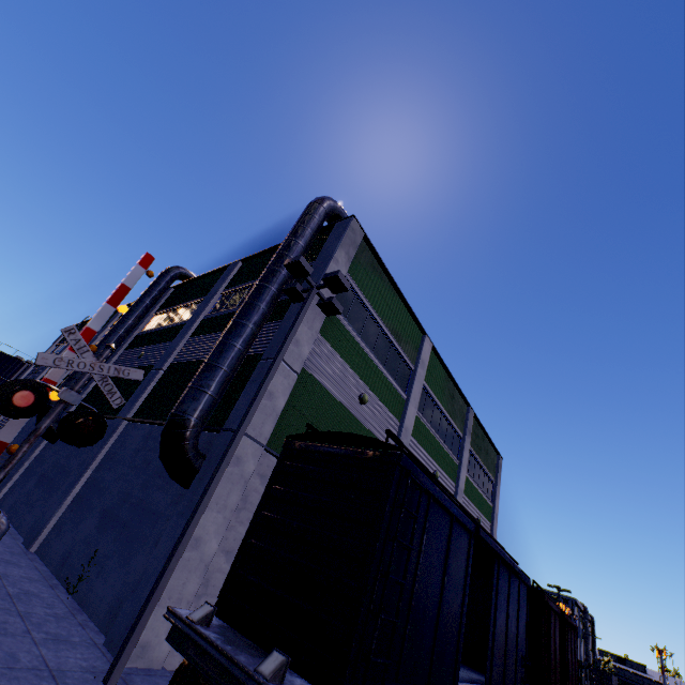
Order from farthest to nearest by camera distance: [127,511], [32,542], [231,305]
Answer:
[231,305], [32,542], [127,511]

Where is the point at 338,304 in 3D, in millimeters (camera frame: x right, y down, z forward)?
(-126, -1273, 11477)

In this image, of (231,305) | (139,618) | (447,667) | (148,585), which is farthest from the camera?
(231,305)

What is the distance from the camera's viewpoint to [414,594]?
238 inches

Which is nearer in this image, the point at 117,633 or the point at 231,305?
the point at 117,633

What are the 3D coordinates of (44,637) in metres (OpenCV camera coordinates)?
(-5.74, 5.68, 6.59)

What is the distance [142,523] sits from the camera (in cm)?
945

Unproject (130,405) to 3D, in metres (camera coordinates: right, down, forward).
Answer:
(-9.16, 2.70, 14.77)

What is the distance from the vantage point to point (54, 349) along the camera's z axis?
37.3 metres

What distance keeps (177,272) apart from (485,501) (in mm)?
27422

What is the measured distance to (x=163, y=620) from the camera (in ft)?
24.1

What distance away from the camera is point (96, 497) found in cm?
1175

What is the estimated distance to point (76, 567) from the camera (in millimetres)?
9828

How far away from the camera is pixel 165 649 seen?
7.33 meters

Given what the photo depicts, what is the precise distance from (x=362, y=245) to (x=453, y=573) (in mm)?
12279

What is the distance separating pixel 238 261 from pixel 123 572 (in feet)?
49.3

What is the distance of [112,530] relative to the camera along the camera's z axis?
10023 mm

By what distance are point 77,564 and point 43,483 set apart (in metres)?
7.56

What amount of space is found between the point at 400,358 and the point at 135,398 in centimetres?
1233

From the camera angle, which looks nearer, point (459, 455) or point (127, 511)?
point (127, 511)

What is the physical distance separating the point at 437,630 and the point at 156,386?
13.5 metres

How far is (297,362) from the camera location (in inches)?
440

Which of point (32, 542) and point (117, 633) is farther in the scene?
point (32, 542)
